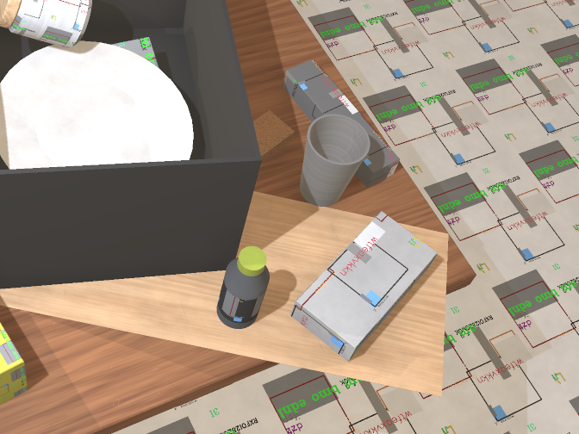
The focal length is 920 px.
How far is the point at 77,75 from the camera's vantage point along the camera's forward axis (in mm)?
1137

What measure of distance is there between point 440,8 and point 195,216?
179.3 cm

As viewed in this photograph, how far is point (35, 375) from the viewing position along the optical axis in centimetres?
99.0

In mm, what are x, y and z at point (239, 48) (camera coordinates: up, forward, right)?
(239, 1309, -70)

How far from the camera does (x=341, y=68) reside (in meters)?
2.402

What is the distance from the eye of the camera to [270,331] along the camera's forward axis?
107.1 centimetres

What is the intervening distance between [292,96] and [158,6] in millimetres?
221

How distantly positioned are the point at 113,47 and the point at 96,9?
0.114 metres

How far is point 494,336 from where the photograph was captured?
203.9cm

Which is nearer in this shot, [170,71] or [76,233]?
[76,233]

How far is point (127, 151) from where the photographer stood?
1.115m

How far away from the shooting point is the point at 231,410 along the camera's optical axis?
6.009 ft

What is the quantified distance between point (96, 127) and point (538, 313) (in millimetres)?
1304

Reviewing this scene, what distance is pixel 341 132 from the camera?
1.149 m

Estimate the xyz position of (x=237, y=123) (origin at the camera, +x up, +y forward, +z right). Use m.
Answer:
(0.101, 1.002, -0.057)

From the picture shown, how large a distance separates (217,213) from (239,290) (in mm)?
87

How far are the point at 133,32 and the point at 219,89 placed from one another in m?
0.263

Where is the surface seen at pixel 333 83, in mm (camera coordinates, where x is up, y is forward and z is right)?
(181, 1256, 59)

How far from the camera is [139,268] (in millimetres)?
1060
